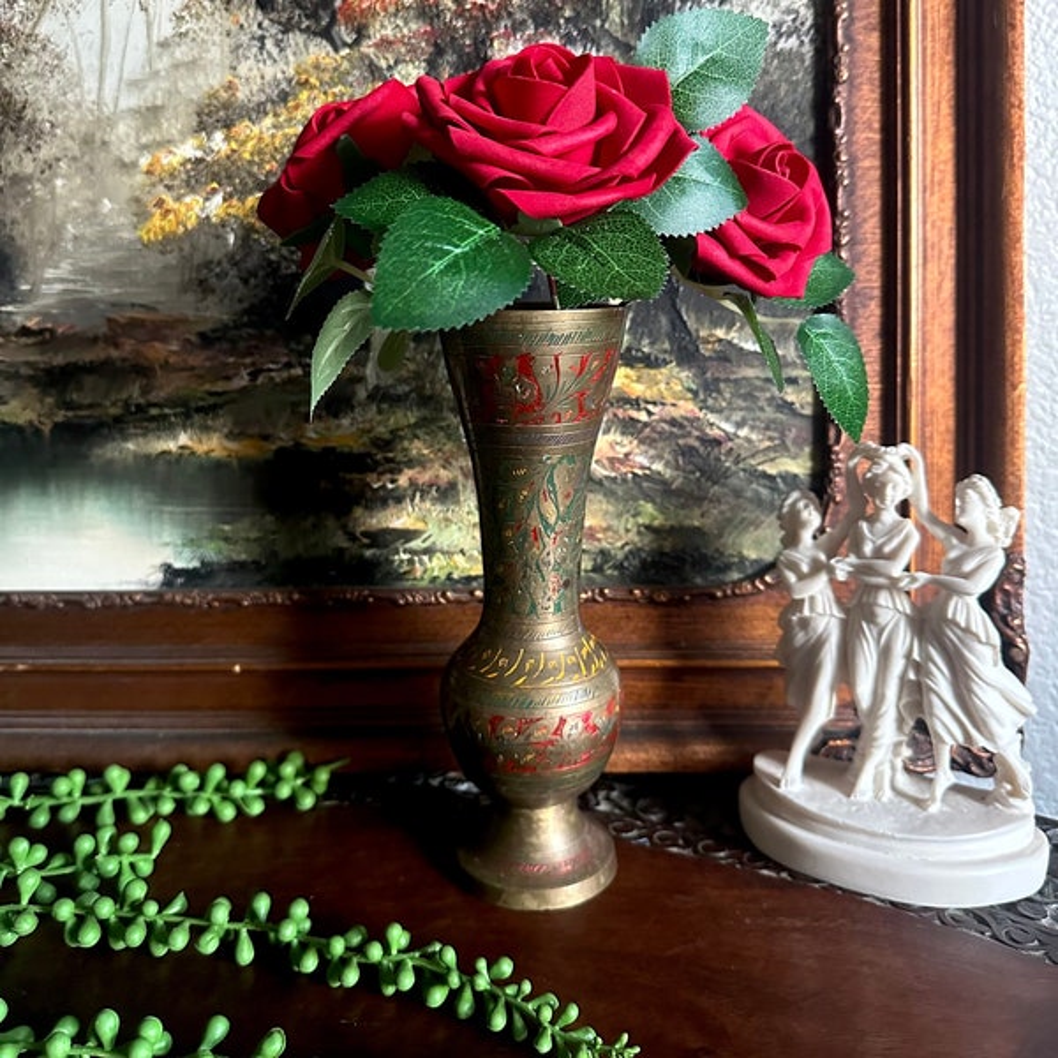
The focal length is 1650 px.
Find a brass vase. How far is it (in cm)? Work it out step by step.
Pixel: (531, 605)
Edges: (526, 309), (536, 907)
Size in pixels = √((536 − 526)² + (907 − 309)²) = 598 px
Real size ≈ 17.3 cm
Depth = focal length × real size ÷ size in pixels = 1650 × 17.3 ÷ 598 = 47.7 cm
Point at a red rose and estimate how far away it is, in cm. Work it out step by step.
Pixel: (554, 133)
Edges: (406, 119), (692, 140)
Size in pixels = √((692 − 406)² + (140 − 119)²) = 287 px
Real size ≈ 7.2 cm
Depth = focal length × real size ÷ size in pixels = 1650 × 7.2 ÷ 287 = 41.4 cm
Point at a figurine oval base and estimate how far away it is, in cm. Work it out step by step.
Pixel: (894, 836)
Edges: (739, 804), (1046, 871)
Size in pixels = √((1046 − 739)² + (871 − 804)²) = 314 px
Real size ≈ 9.3 cm
Depth = focal length × real size ÷ size in pixels = 1650 × 9.3 ÷ 314 = 48.9 cm
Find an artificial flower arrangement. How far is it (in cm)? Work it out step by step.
Pixel: (565, 200)
Edges: (263, 194), (824, 200)
Size in pixels = √((824 − 263)² + (200 − 194)²) = 561 px
Real size ≈ 14.7 cm
Depth = focal length × real size ÷ size in pixels = 1650 × 14.7 ÷ 561 = 43.2 cm
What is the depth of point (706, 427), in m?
0.56
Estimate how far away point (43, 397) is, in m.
0.57
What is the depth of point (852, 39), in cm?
53.2
